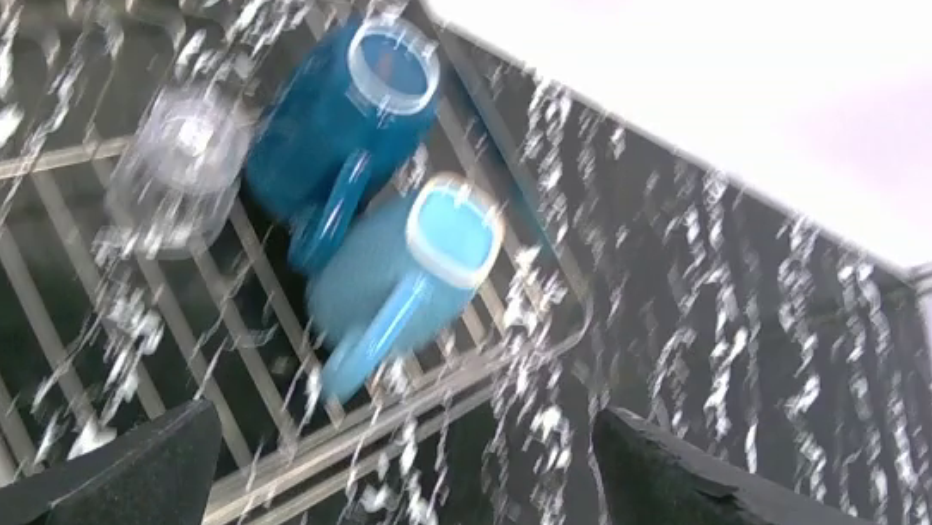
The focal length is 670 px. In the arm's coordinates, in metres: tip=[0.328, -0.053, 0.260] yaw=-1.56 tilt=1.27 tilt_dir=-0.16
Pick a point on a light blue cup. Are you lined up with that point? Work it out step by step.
Light blue cup: at (410, 264)
Going straight down, the gripper lands at: (186, 516)
Offset right in the picture ≈ 0.066 m
Offset up in the picture ≈ 0.110 m
Picture right, in the arm's axes = (cos(yaw), sin(yaw)) = (cos(-1.56), sin(-1.56)) = (0.011, -1.000)
Picture up, in the arm's axes = (-sin(yaw), cos(yaw)) = (1.000, 0.011)
Move = offset right × picture right + offset up × picture up = 0.066 × (0.011, -1.000) + 0.110 × (1.000, 0.011) = (0.111, -0.065) m
Goal = tip + move = (0.328, -0.053) + (0.111, -0.065) = (0.439, -0.118) m
Distance to move = √(0.111² + (-0.065)²) = 0.129 m
Lined up (within 0.02 m)? 0.129 ≥ 0.02, so no
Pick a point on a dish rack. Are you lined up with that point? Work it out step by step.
Dish rack: at (24, 37)
Going straight down, the gripper lands at: (186, 516)
Offset right in the picture ≈ -0.127 m
Offset up in the picture ≈ 0.263 m
Picture right, in the arm's axes = (cos(yaw), sin(yaw)) = (cos(-1.56), sin(-1.56)) = (0.011, -1.000)
Picture up, in the arm's axes = (-sin(yaw), cos(yaw)) = (1.000, 0.011)
Move = offset right × picture right + offset up × picture up = -0.127 × (0.011, -1.000) + 0.263 × (1.000, 0.011) = (0.262, 0.130) m
Goal = tip + move = (0.328, -0.053) + (0.262, 0.130) = (0.590, 0.077) m
Distance to move = √(0.262² + 0.130²) = 0.292 m
Lined up (within 0.02 m)? 0.292 ≥ 0.02, so no
